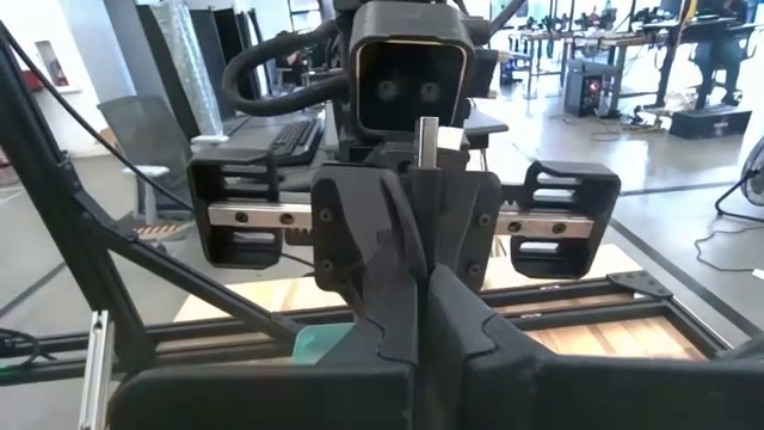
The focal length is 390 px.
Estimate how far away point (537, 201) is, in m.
0.178
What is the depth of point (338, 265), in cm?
16.5
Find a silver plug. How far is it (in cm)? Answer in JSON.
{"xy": [426, 135], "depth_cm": 11.4}
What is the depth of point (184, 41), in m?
4.518
